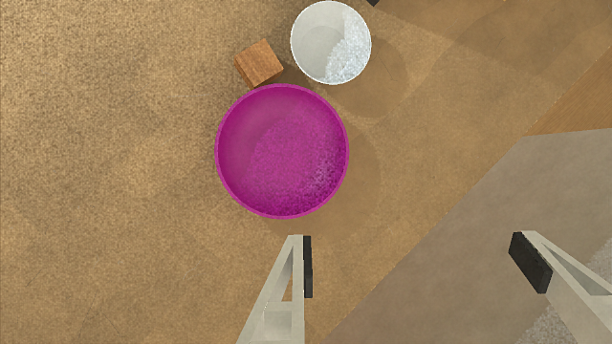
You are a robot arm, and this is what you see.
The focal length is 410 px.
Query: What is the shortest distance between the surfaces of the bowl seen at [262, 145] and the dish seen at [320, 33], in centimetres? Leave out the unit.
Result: 0.9
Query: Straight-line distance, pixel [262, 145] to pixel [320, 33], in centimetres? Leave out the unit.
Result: 12.1
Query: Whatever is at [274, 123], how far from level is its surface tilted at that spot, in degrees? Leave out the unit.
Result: 1
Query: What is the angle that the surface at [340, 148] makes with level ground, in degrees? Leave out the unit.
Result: 60
